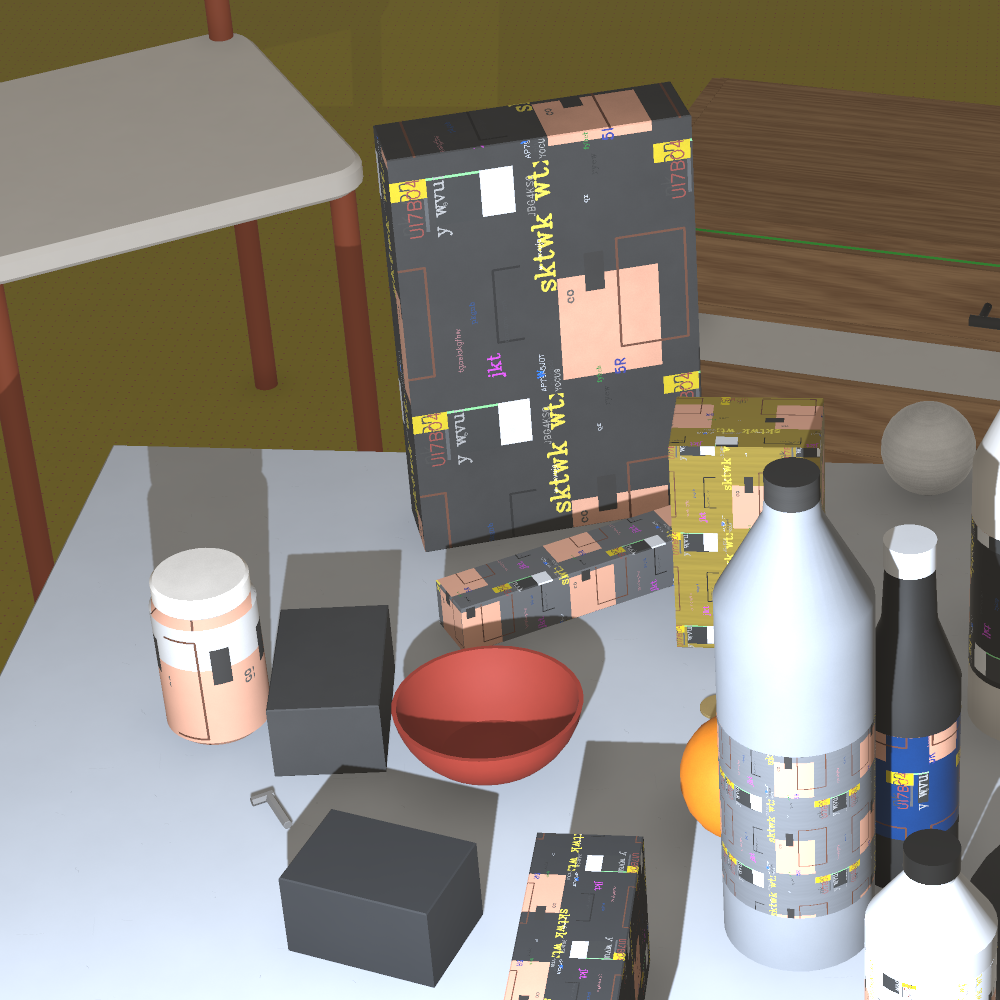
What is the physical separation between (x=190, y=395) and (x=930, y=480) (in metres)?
1.669

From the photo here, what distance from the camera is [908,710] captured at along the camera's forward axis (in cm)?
165.9

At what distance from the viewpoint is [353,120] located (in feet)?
13.772

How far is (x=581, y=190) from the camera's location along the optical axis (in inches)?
76.51

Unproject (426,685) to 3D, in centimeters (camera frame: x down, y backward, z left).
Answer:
(11.9, -188.4, 4.7)

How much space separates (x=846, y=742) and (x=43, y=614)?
0.671 m

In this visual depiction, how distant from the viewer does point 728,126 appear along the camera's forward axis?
117.75 inches

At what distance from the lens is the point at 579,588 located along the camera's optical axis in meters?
1.979

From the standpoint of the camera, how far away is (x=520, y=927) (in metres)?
1.588

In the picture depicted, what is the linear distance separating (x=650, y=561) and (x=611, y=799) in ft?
0.741

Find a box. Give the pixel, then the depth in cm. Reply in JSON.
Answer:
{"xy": [558, 581], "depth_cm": 196.8}

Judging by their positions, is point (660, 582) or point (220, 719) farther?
point (660, 582)

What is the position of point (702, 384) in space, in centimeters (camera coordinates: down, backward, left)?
(-11.1, -282.3, -19.5)

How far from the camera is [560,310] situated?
1.988 meters

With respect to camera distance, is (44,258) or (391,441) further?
(391,441)

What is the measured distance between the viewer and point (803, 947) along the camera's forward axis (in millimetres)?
1671

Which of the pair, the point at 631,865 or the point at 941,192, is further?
the point at 941,192

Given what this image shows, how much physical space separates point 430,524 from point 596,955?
551mm

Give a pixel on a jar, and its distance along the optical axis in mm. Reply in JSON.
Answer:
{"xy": [209, 646], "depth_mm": 1850}
